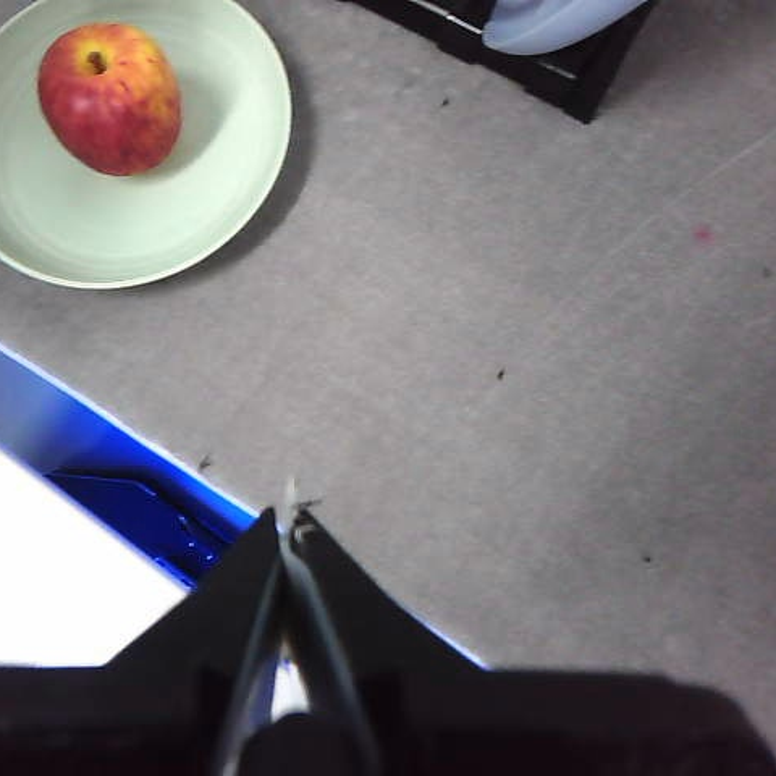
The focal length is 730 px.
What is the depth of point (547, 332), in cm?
38.6
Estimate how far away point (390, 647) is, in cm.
8.3
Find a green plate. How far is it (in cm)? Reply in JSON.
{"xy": [71, 225], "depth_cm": 41.9}
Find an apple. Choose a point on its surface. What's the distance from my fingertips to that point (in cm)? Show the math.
Where the fingertips would meet: at (286, 526), depth ≈ 13.4 cm
Apple: at (107, 84), depth ≈ 36.4 cm
Ahead = object depth - fingertip depth = 36.4 - 13.4 = 23.0 cm
Right of the fingertips ≈ -8.9 cm
Down from the fingertips ≈ -17.6 cm
Total distance = √(ahead² + right² + down²) = √(23.0² + (-8.9)² + (-17.6)²) = 30.3 cm
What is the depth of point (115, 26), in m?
0.381
